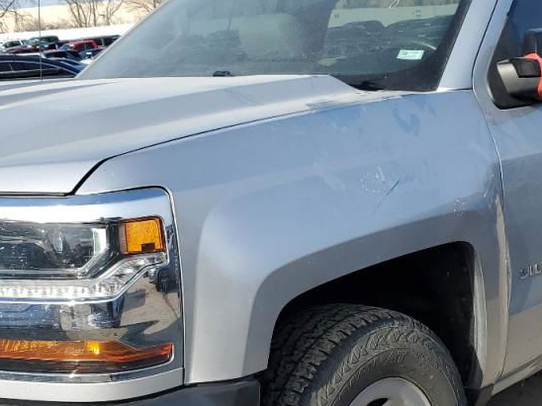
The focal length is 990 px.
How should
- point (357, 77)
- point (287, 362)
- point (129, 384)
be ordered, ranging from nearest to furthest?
point (129, 384), point (287, 362), point (357, 77)

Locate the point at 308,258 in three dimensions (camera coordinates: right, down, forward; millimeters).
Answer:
(82, 124, 2190)

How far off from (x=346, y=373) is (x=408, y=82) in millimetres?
934

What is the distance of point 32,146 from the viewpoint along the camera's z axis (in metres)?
2.12

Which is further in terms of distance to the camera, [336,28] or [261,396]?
[336,28]

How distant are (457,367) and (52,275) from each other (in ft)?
4.41

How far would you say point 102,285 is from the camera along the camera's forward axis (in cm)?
192

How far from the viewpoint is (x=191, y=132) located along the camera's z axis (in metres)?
2.20

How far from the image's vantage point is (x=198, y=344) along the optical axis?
78.8 inches

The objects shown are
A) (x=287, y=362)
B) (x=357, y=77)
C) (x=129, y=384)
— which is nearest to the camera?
(x=129, y=384)

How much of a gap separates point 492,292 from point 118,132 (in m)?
1.20

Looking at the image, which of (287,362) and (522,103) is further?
(522,103)

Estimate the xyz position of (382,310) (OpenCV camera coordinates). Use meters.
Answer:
(0.29, 0.28, 2.54)

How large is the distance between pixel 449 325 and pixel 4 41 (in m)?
38.0

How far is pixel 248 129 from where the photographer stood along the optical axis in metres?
2.27

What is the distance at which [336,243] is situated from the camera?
2.26m

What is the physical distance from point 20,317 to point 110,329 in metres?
0.18

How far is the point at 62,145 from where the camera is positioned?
2.11 m

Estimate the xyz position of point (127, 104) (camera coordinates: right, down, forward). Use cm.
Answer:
(-35, -24, 245)

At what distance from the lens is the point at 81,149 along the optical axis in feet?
6.82

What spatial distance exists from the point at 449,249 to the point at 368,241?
0.45 meters

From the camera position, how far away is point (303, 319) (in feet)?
7.95
